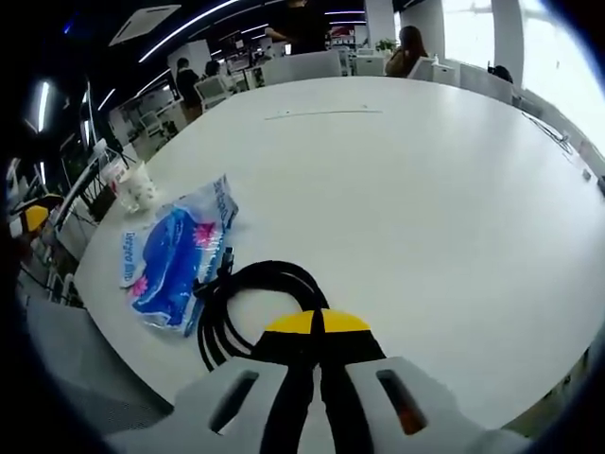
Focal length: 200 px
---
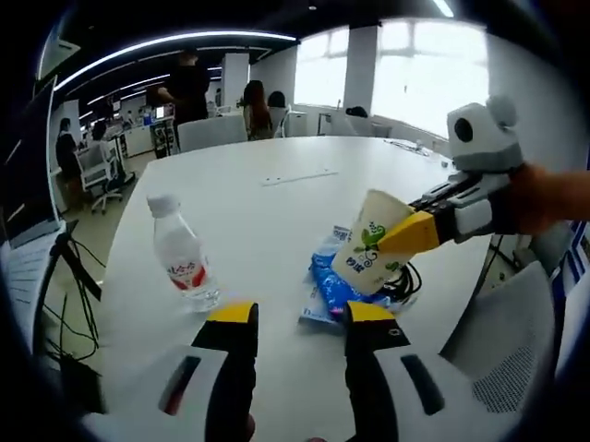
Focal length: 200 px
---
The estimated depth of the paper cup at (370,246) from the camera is 0.146 metres.
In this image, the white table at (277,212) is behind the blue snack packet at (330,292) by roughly 0.199 metres.
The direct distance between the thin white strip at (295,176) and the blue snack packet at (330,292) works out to 0.453 metres.
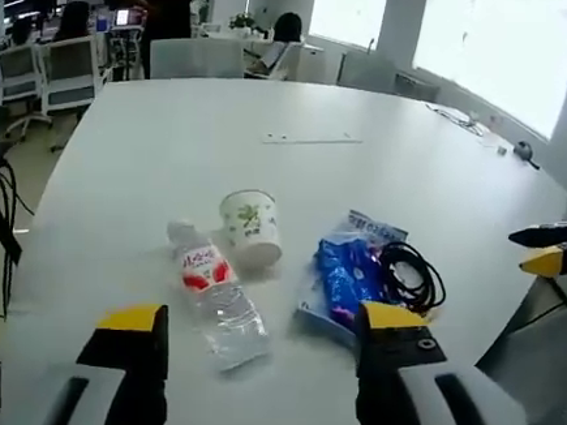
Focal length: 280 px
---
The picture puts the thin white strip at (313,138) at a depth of 0.669 metres.
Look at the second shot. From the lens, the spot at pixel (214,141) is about 1.043 metres away.
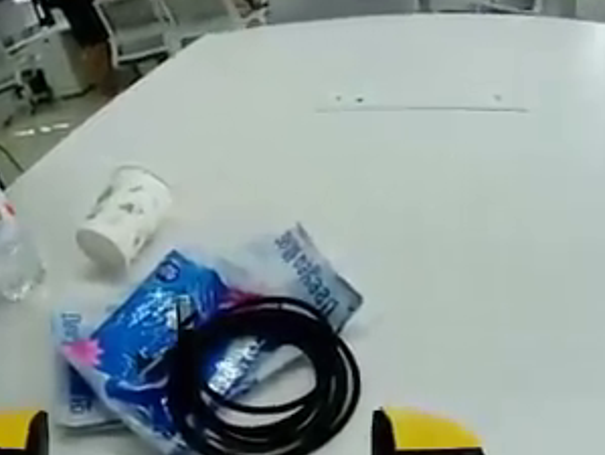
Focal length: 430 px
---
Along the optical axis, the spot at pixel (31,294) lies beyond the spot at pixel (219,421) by 0.123 metres.
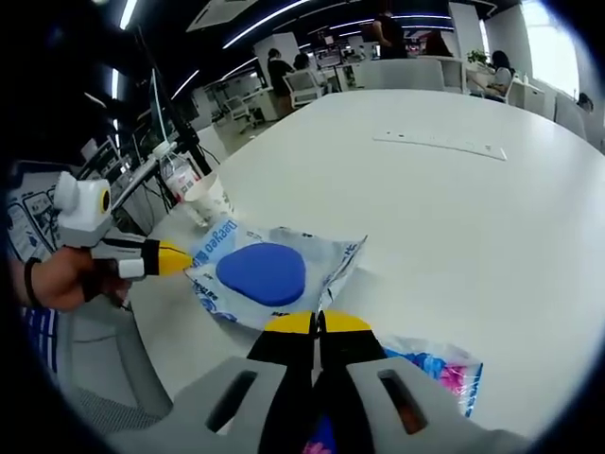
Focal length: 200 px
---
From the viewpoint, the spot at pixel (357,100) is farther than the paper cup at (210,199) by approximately 0.415 metres.
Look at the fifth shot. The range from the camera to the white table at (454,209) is 0.206 metres.
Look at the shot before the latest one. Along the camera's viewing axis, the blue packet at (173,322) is 0.279 metres out.
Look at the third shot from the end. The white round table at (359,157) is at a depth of 0.639 metres.
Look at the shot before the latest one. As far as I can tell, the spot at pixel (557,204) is 0.347 metres from the camera.
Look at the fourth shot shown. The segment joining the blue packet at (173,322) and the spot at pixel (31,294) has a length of 0.180 metres.
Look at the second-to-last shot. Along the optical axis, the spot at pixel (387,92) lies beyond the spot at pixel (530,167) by 0.190 metres.
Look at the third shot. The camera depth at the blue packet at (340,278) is 0.313 metres.
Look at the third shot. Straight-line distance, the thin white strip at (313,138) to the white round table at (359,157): 0.123 metres.
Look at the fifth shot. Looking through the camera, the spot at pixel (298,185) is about 0.342 metres away.
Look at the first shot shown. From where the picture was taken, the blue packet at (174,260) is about 0.167 metres away.
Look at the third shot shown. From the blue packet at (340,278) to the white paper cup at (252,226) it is 0.120 metres.
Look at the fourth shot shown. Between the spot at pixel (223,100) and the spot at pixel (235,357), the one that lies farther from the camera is the spot at pixel (223,100).
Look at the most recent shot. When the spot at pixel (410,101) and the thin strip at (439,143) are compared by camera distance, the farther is the spot at pixel (410,101).
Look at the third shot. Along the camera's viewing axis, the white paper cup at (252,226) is 0.307 metres out.
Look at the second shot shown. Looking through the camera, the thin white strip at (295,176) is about 0.631 metres away.
